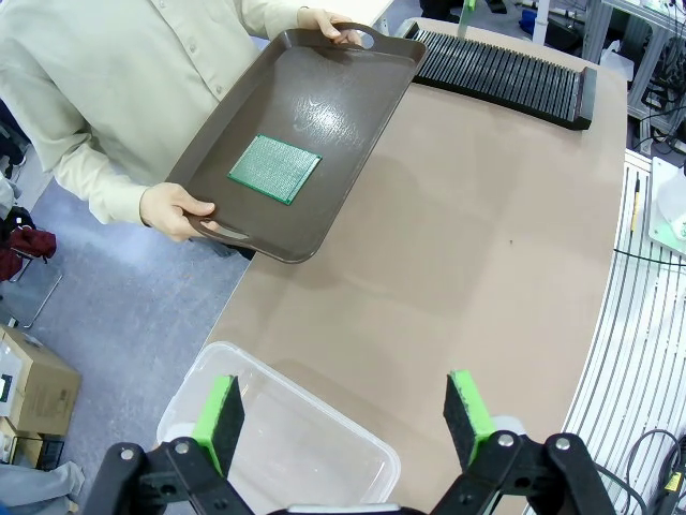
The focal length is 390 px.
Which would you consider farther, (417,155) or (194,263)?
(194,263)

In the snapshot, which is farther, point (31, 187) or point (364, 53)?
point (31, 187)

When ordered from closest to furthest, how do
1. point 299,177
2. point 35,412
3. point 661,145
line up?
point 299,177 → point 35,412 → point 661,145

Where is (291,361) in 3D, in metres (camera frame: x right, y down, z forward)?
(-0.084, 0.157, 0.603)

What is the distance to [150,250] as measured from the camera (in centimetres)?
182.7

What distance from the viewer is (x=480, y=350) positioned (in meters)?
0.553

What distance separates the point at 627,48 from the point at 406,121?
1.893m

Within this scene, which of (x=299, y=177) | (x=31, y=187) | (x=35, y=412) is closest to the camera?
(x=299, y=177)

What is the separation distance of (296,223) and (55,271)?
7.498ft

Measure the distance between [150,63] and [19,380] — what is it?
5.602 feet

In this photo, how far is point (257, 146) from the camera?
553mm

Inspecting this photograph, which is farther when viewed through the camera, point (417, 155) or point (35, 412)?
point (35, 412)

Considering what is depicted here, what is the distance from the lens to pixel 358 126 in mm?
523

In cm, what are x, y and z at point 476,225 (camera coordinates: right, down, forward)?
(22.5, -6.3, 62.9)

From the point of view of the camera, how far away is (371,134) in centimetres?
51.1

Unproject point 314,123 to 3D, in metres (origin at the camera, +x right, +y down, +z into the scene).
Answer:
(-0.043, -0.204, 0.545)

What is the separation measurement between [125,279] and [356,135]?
5.703ft

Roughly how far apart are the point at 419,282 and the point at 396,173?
216 millimetres

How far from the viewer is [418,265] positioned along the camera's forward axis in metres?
0.624

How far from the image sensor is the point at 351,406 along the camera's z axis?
0.560 metres

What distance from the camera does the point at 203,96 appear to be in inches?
22.97

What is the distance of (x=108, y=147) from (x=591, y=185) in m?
0.877

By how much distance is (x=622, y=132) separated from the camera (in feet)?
2.091
